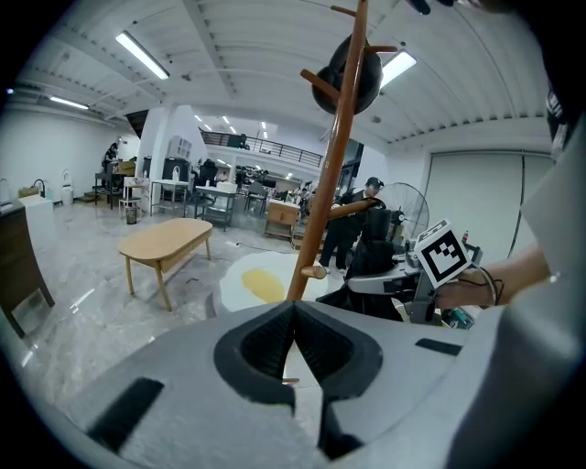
which of the spot at pixel column 185, row 201 and the coat stand seen at column 330, row 174 does the camera see from farther away Answer: the spot at pixel column 185, row 201
Quick one: depth of the spot at pixel column 363, row 271? Give it in m. Roughly is fine. Answer: about 0.2 m
How far is the coat stand seen at column 330, row 174 to the spot at pixel column 406, row 209? Give it in m. Roughly is fine. Answer: about 1.7 m
Looking at this photo, what's the depth of the spot at pixel column 372, row 125? Give it in m. Roughly is fine. Answer: about 2.3 m
I want to know how far the spot at pixel column 363, row 271 is from the spot at pixel column 374, row 155. Give it in m. Roughly is fine. Answer: about 4.5 m
